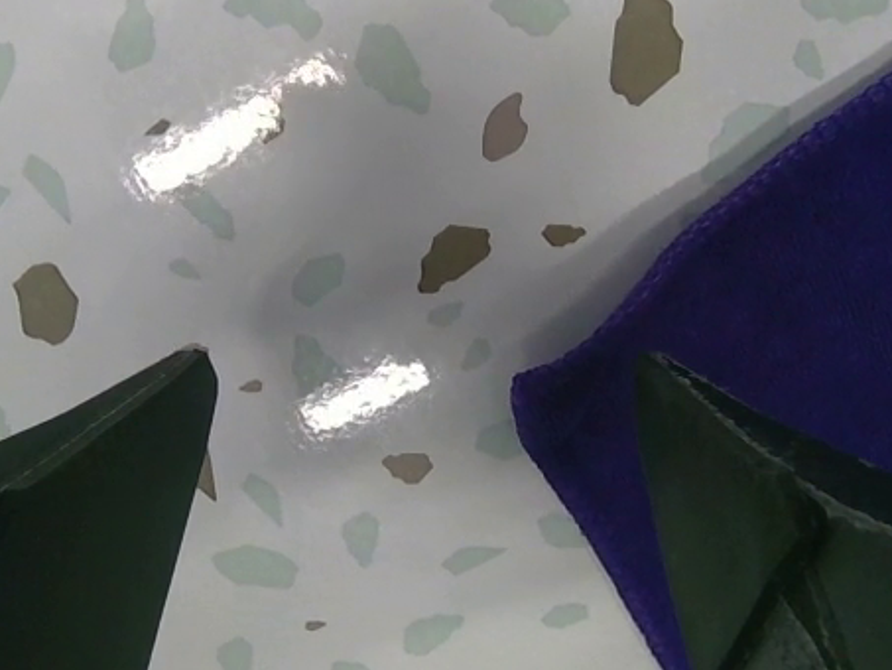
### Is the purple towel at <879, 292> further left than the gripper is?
No

